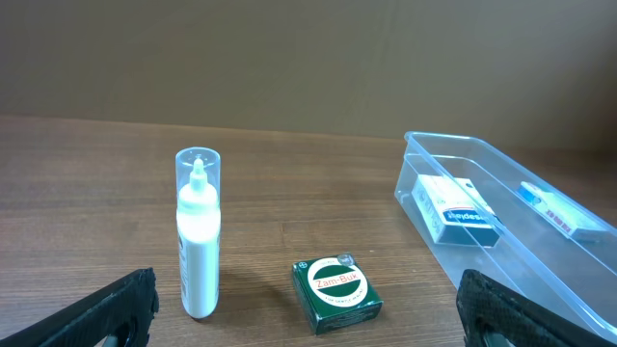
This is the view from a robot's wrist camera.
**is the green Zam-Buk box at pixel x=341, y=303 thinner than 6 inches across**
yes

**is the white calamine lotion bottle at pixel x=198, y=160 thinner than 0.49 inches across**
no

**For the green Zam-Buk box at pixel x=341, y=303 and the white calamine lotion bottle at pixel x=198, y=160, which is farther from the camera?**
the green Zam-Buk box

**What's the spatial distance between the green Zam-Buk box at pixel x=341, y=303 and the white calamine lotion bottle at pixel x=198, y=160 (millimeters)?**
168 millimeters

